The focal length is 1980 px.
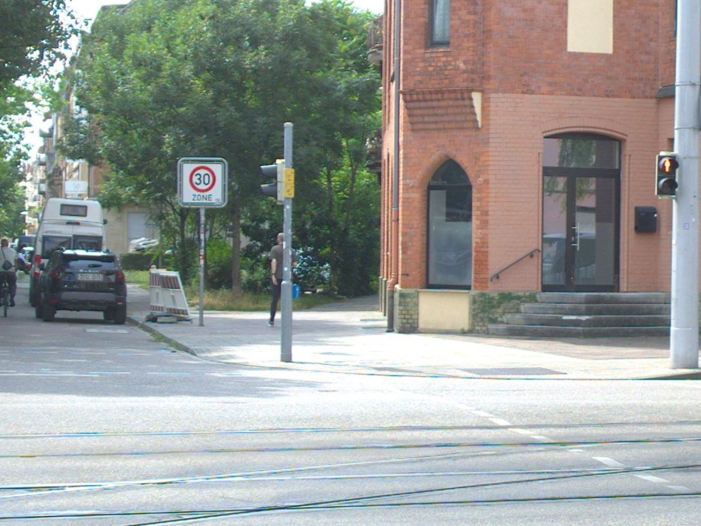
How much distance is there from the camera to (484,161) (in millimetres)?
34613

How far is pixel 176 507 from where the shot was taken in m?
11.5

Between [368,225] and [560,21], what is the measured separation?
33915 millimetres

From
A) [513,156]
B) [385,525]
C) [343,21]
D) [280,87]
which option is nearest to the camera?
[385,525]

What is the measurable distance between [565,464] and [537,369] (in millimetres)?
12887

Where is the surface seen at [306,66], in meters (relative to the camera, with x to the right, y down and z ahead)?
(-1.20, -5.38, 54.87)

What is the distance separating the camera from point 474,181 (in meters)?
40.3

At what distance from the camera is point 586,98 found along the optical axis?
34906mm

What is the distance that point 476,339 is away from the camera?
108ft

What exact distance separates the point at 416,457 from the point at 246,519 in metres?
3.49

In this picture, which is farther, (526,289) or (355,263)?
(355,263)

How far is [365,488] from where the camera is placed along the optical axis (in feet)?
41.6

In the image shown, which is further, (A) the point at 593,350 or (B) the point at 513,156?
(B) the point at 513,156

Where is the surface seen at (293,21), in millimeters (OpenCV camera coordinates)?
(-1619, -6851, 56607)

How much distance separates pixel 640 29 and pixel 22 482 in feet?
79.9

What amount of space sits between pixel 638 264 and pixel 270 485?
76.7 feet

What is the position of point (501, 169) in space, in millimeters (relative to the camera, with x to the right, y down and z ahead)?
(2631, -1623, 34507)

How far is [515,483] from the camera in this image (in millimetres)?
12968

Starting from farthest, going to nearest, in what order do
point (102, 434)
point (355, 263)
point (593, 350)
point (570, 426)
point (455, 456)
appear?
point (355, 263), point (593, 350), point (570, 426), point (102, 434), point (455, 456)

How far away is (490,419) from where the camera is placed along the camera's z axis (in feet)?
57.6

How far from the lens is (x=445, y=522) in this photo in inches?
435

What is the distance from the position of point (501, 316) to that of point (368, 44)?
31594 mm

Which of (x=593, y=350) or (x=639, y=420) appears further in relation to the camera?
(x=593, y=350)
